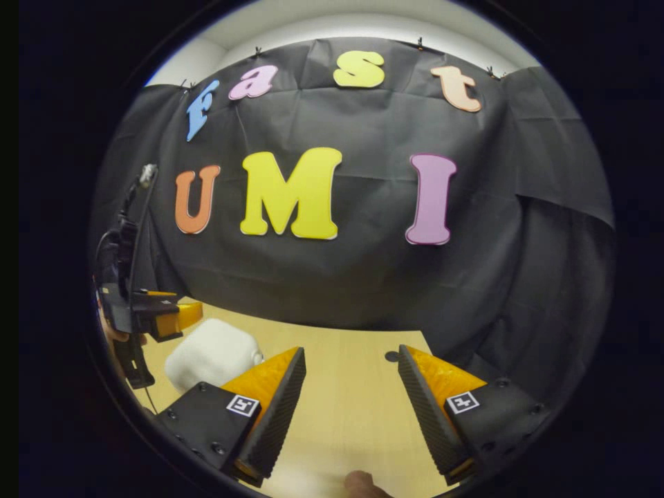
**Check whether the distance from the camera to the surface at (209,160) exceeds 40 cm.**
yes

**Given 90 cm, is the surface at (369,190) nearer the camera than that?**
yes

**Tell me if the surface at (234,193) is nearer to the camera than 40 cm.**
no

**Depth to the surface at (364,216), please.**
about 67.3 cm

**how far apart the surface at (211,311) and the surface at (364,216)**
about 75.0 cm

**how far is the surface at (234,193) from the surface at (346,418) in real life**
about 85.1 cm

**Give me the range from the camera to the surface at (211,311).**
about 83.5 cm

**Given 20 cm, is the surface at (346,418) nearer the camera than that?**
no

